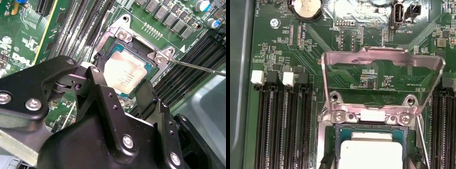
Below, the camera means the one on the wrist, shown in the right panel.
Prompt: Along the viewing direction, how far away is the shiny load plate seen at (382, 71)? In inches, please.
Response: 6

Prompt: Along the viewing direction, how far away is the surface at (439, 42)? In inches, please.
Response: 6

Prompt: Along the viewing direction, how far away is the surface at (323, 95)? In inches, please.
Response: 7

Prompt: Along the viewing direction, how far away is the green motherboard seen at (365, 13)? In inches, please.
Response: 6

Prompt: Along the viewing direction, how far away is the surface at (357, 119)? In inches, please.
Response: 6

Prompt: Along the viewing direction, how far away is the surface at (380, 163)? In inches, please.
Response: 6

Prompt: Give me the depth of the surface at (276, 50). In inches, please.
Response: 7

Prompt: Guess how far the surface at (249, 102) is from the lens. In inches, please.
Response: 7

